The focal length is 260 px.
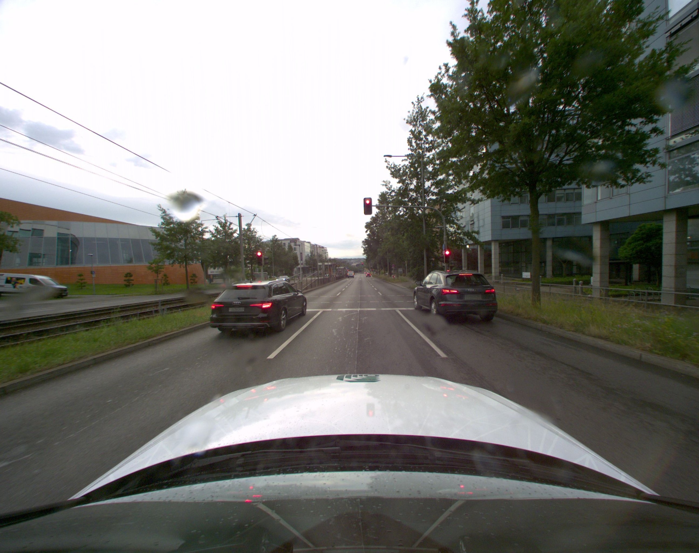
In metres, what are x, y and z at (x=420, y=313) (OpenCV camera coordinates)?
(2.55, 1.47, 10.08)

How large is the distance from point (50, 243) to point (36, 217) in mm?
6787

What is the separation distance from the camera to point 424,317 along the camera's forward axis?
29.9 feet

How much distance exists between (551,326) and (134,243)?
69655mm

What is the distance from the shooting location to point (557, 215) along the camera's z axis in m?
36.8

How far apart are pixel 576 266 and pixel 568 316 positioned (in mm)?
40623

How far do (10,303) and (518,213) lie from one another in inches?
2215

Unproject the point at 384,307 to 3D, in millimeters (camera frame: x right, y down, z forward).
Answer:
(1367, 1484, 11946)

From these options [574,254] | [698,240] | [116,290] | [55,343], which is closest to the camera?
[55,343]

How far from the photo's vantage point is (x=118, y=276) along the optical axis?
4415cm

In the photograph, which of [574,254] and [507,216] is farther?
[507,216]

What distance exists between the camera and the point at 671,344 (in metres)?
4.31

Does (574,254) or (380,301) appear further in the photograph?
(574,254)

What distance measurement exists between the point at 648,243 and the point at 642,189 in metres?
9.54

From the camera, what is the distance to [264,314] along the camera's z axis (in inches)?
258

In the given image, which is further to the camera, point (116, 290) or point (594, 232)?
point (116, 290)

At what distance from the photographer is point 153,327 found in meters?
7.05

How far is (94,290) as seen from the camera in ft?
115

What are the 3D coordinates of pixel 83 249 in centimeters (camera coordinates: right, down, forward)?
(-5824, -538, 5626)

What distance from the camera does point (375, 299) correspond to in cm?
1632

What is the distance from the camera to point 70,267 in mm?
40840

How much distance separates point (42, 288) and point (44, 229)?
2317 centimetres

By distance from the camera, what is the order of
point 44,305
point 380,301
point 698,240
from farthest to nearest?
point 44,305 → point 698,240 → point 380,301
